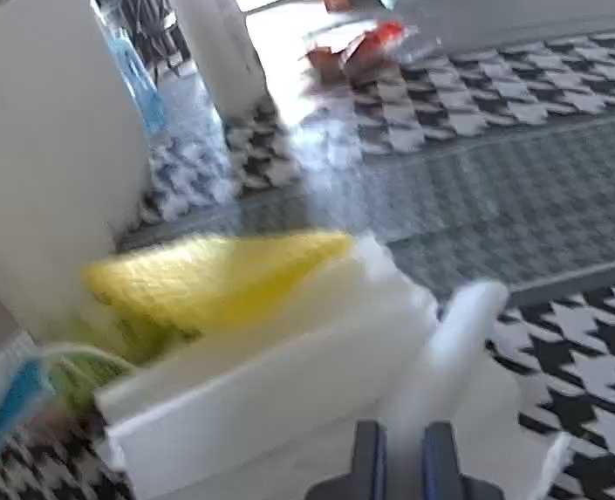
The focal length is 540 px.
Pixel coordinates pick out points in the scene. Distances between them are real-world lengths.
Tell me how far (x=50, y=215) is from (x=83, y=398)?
0.342ft

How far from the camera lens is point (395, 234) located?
0.769 feet

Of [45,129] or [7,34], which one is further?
[45,129]

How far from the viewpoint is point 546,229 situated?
20.6 cm

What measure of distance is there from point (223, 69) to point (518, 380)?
29.9 centimetres

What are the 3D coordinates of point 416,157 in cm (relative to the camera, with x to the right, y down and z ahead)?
(5.6, -4.9, 27.6)

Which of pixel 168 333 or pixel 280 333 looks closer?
pixel 280 333

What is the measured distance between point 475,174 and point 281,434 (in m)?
0.164

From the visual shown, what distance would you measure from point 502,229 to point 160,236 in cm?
19.0

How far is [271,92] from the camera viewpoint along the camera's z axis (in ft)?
1.353

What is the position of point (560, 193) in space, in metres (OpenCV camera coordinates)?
(0.112, -0.027, 0.219)

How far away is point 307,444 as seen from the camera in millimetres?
142

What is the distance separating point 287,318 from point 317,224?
10.2 cm

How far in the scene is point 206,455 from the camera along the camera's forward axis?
140 millimetres

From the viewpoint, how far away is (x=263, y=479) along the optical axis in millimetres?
139

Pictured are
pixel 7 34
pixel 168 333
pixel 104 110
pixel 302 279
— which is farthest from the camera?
pixel 104 110

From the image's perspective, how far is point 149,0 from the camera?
9.123 feet

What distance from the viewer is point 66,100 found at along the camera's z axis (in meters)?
0.270

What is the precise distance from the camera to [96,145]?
11.60 inches

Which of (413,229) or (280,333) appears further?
(413,229)

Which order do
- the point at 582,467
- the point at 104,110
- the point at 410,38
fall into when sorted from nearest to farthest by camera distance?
the point at 582,467
the point at 104,110
the point at 410,38

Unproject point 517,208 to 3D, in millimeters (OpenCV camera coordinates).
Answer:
(91, -19, 221)

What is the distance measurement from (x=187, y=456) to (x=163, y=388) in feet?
0.066
